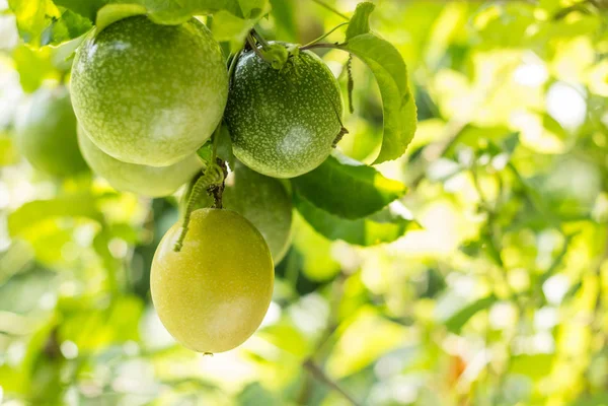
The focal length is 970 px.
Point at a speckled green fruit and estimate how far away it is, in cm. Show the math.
Position in the image: (149, 89)
Edge pixels: (72, 93), (226, 83)
Span in the image = sqrt((226 - 72)^2 + (93 - 83)^2) = 154 px
Physical span ≈ 6.7 cm
Depth = focal length * physical span / span in the image = 970 * 6.7 / 154 = 42.2 cm
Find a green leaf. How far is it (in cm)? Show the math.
Position in the image: (388, 91)
Edge pixels: (372, 34), (404, 151)
Span in the image = sqrt((404 - 372)^2 + (151 - 34)^2) = 121 px
Physical span ≈ 5.5 cm
Depth = focal length * physical span / span in the image = 970 * 5.5 / 121 = 44.1 cm
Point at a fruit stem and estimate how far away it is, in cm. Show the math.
Position in the image: (196, 195)
Edge pixels: (173, 250), (216, 162)
Span in the image = sqrt((216 - 173)^2 + (250 - 162)^2) = 98 px
Physical span ≈ 4.4 cm
Depth = focal length * physical span / span in the image = 970 * 4.4 / 98 = 43.6 cm
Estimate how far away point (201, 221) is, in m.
0.442
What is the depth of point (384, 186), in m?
0.527
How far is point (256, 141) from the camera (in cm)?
44.9
